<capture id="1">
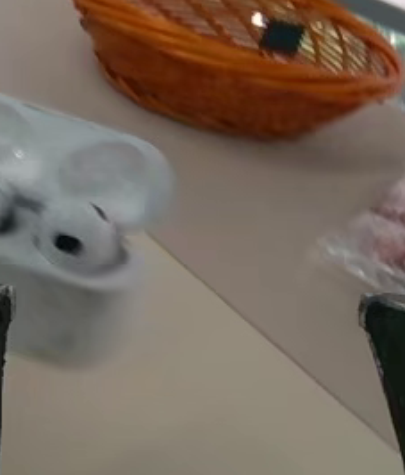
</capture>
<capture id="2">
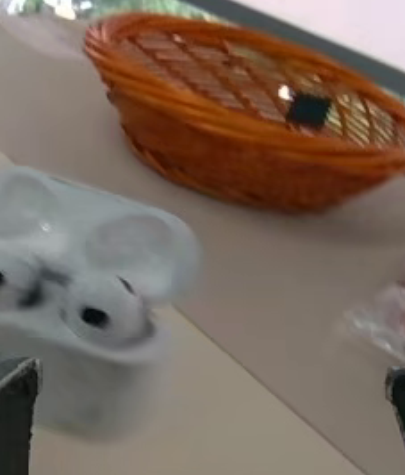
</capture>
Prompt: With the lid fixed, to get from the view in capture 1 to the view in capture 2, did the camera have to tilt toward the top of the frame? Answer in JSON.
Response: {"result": "yes"}

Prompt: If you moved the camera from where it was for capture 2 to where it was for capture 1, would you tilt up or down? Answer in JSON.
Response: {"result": "down"}

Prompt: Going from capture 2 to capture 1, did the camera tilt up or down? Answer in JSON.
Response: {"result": "down"}

